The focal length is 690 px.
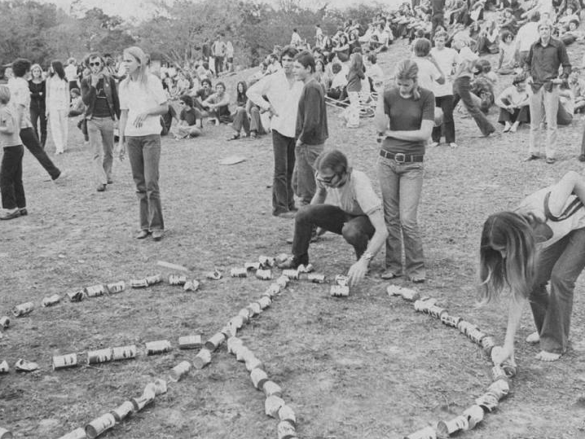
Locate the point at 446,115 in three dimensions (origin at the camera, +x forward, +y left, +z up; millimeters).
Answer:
(13835, -3028, 2058)

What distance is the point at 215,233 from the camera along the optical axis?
9.12 m

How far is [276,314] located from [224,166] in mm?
7963

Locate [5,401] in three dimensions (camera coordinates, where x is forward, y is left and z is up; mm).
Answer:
(4722, 2021, -1278)

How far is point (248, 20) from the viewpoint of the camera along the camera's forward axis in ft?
182

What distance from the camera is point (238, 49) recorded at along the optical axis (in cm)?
5320

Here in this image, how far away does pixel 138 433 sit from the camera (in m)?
4.29

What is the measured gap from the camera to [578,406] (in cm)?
459

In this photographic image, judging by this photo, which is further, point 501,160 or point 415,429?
point 501,160

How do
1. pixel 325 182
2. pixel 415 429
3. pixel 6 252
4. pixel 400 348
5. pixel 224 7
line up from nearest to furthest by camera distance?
pixel 415 429 < pixel 400 348 < pixel 325 182 < pixel 6 252 < pixel 224 7

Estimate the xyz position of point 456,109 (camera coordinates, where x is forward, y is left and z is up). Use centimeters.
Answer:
(1725, -403, 270)

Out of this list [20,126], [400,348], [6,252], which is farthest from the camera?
[20,126]

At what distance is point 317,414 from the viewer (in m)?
4.52

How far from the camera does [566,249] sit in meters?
5.23

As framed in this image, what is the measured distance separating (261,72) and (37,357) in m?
17.5

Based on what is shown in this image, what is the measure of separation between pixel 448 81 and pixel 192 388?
983cm

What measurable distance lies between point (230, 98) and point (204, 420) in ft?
54.2

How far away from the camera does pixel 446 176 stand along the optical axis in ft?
38.6

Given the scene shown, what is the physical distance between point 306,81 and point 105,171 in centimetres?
479

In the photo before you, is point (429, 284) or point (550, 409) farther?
point (429, 284)

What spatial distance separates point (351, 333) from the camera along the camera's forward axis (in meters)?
5.89

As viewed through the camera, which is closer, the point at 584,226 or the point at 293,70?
the point at 584,226

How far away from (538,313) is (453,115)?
1031cm
